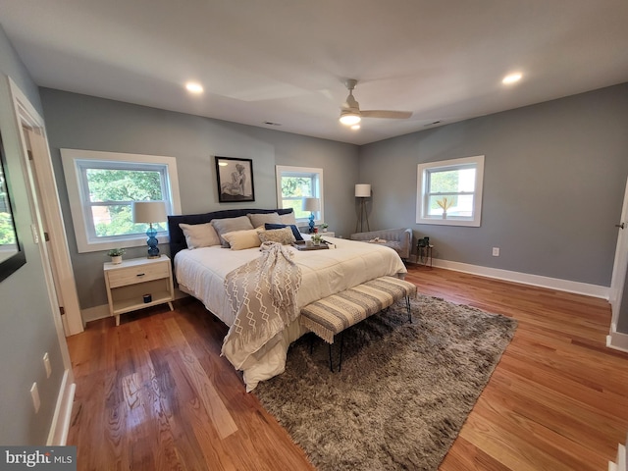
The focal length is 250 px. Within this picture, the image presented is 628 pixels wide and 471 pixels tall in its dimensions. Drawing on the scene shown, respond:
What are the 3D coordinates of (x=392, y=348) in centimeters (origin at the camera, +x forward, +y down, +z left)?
(212, 98, -68)

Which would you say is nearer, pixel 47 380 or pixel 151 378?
pixel 47 380

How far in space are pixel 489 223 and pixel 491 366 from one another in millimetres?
2609

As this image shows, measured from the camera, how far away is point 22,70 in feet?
6.31

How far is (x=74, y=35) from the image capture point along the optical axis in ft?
5.58

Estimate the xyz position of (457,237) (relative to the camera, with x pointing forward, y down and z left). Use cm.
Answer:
(414, 4, -242)

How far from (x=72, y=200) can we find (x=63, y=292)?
960 mm

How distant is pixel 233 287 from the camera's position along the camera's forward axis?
1.88 meters

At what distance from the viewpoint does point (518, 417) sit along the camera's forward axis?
1463mm

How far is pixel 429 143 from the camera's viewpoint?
427 centimetres

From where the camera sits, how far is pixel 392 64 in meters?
2.13

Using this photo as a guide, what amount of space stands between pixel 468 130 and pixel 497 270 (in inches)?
86.7

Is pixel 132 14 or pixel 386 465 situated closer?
pixel 386 465

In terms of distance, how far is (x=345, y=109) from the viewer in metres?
2.34

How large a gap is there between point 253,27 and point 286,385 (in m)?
2.47

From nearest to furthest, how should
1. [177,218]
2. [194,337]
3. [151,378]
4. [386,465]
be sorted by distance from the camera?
[386,465], [151,378], [194,337], [177,218]

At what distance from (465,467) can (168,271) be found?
10.1ft

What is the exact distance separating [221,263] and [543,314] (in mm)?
3403

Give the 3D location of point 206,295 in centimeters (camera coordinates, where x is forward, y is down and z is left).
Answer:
(228, 56, 100)

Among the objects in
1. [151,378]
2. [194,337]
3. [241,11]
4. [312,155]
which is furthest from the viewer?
[312,155]

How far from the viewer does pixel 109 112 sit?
108 inches

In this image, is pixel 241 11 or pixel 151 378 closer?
pixel 241 11

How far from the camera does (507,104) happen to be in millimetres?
3197
